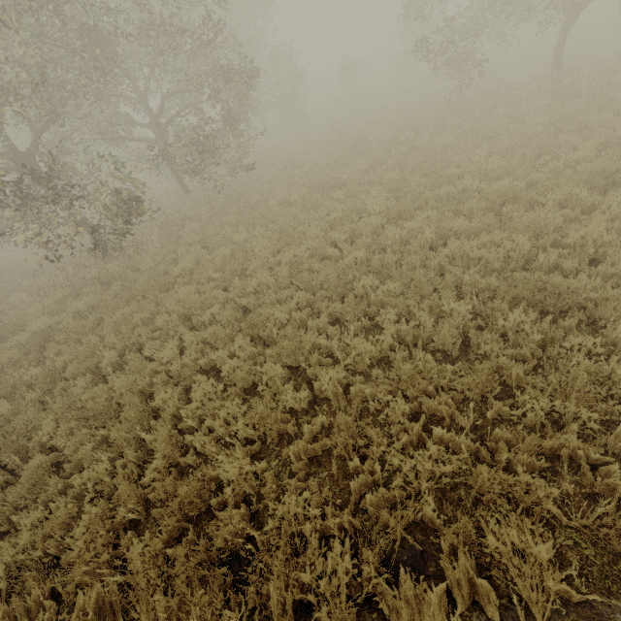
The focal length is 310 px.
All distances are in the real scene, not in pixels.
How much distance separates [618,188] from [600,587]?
7.98 m

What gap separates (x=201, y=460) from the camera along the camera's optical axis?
4.50m

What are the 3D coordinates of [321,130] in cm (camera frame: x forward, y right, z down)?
(2089, 75, -1211)

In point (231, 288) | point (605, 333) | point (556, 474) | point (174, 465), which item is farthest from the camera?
point (231, 288)

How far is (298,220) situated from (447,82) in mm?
18543

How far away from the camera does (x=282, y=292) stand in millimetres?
7430

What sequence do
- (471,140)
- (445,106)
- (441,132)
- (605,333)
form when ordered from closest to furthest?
(605,333)
(471,140)
(441,132)
(445,106)

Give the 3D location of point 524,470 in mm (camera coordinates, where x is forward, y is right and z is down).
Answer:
(3096, 2133, 1591)

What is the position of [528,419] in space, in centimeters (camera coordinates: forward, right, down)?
(378, 265, 133)

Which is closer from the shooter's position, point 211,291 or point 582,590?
point 582,590

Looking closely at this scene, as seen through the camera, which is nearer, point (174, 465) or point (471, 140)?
point (174, 465)

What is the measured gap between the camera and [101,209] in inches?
338

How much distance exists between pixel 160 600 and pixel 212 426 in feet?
6.98

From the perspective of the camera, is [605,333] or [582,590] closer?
[582,590]

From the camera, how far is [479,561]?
119 inches

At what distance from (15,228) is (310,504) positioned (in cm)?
1023

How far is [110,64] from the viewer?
35.3ft

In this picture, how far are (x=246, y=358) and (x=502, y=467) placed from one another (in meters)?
4.31

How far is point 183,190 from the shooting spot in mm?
16922

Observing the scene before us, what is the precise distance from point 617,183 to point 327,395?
316 inches

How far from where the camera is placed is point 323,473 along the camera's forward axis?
4191 mm

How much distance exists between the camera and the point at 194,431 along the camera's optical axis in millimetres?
5379
